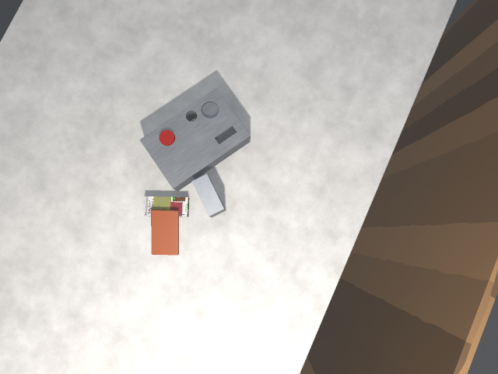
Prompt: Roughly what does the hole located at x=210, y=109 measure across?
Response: 4 cm

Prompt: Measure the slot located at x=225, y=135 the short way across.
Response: 2 cm

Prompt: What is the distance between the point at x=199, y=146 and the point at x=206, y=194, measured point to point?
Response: 11 cm

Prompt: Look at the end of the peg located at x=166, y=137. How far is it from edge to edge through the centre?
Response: 4 cm

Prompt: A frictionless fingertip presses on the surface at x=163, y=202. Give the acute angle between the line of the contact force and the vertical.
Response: 0°

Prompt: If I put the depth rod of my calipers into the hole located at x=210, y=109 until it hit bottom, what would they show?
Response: 1 cm

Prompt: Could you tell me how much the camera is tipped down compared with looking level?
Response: 84°

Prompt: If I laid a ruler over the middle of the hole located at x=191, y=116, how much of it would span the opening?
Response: 3 cm

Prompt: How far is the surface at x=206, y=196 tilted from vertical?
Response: 90°

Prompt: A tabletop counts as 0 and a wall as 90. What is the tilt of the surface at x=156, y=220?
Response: 14°

